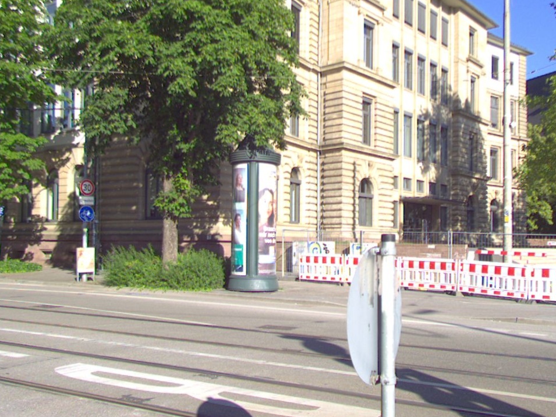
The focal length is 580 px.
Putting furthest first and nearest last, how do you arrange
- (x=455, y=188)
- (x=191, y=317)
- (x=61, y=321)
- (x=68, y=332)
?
(x=455, y=188)
(x=191, y=317)
(x=61, y=321)
(x=68, y=332)

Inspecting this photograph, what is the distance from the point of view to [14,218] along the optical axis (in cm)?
3363

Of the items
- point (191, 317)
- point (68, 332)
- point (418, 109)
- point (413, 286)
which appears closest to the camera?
point (68, 332)

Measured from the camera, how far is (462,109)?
44765 millimetres

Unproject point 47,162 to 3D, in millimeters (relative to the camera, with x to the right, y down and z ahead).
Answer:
(-12652, -2443, 32146)

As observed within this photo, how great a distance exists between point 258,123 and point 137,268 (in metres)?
6.51

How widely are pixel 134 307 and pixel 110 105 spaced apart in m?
5.74

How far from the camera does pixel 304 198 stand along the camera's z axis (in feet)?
108

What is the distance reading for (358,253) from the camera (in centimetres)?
2500

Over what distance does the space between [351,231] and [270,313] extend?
20.2m

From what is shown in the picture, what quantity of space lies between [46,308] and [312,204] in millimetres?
21116

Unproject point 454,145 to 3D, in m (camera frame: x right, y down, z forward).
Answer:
(13.32, -4.62, 43.83)

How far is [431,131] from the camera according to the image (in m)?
42.8

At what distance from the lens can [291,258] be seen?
26.7 meters

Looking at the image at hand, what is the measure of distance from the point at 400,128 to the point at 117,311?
1144 inches

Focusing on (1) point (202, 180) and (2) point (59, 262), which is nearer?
(1) point (202, 180)

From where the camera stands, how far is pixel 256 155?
1827cm

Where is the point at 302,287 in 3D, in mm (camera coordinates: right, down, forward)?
(887, 2761, 20740)

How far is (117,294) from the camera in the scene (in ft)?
60.8

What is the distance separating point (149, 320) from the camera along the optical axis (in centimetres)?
1126

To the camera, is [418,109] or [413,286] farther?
[418,109]

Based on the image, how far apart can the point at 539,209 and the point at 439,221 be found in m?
27.5

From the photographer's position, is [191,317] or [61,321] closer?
[61,321]
